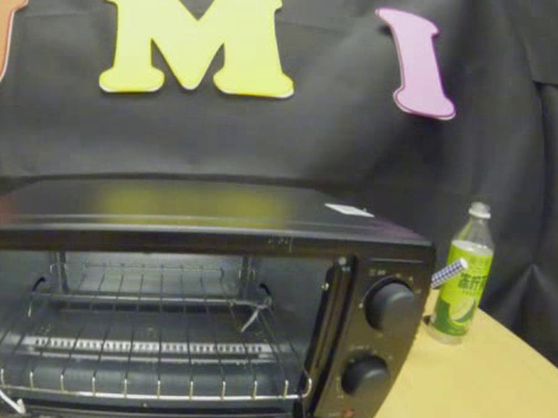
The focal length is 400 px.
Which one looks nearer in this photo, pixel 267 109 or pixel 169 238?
pixel 169 238

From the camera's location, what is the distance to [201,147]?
2.137 ft

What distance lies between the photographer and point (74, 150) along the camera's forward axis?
0.58 m

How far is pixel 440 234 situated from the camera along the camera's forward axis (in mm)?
813

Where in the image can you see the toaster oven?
(182, 300)

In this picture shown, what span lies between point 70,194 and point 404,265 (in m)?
0.26

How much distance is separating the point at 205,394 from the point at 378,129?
2.115 ft

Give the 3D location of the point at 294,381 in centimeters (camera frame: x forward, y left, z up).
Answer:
(25.8, -1.8, -13.8)

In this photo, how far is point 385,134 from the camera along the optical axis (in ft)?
2.45

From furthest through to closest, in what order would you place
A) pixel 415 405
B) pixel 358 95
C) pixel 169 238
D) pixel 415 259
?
pixel 358 95, pixel 415 405, pixel 415 259, pixel 169 238

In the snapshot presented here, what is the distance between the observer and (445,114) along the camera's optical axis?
0.77m

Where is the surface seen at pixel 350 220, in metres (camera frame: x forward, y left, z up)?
(0.267, -0.049, -0.007)

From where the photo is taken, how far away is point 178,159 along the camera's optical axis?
63.8 centimetres

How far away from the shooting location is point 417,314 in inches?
9.10

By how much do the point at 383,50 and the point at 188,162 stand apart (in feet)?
1.66

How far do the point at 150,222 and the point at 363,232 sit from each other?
12.2 centimetres

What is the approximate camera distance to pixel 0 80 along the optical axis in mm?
541

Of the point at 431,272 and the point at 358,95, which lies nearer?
the point at 431,272
